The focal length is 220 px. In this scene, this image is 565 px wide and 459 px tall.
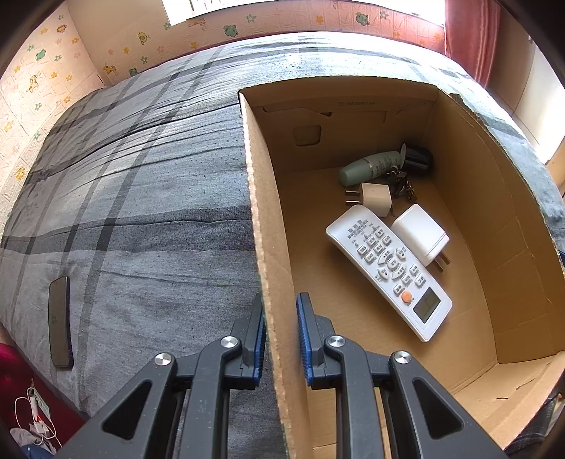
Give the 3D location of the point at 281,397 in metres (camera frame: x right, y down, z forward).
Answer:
(0.001, 0.050, 0.058)

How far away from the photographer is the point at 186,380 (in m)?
0.062

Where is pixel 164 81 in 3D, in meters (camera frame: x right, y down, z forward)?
(-0.373, -0.532, 0.482)

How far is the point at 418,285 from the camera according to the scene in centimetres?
15.1

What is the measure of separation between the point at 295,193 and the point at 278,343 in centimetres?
18.3

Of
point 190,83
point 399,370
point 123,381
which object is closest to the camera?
point 399,370

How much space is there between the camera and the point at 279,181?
0.236 m

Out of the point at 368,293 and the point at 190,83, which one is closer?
the point at 368,293

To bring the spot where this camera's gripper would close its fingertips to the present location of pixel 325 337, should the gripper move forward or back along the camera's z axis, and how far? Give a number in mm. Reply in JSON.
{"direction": "back", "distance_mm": 48}

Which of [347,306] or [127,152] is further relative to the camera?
[127,152]

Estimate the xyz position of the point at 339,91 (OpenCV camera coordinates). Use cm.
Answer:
(5.6, -14.1, 15.8)

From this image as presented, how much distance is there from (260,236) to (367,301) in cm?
13.0

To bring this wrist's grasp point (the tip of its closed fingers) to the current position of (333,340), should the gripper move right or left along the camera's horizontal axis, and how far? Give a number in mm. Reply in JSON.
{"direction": "right", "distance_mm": 22}

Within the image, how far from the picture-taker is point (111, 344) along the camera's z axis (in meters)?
0.173

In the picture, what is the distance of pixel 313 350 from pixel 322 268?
0.389 ft

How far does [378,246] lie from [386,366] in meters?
0.117

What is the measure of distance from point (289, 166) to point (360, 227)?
0.357 ft

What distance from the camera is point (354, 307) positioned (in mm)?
170

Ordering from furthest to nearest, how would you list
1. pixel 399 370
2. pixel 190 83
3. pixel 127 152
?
pixel 190 83 → pixel 127 152 → pixel 399 370

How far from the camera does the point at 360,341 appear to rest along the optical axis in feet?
0.516

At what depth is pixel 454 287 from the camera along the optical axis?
0.160 metres

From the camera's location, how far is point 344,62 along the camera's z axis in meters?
0.387

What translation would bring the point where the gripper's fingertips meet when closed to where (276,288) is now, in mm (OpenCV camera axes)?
(-1, -17, -47)

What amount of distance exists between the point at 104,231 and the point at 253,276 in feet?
0.817

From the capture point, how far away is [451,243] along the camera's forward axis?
18.0 cm

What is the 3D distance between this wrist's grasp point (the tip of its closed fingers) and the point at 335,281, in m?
0.071
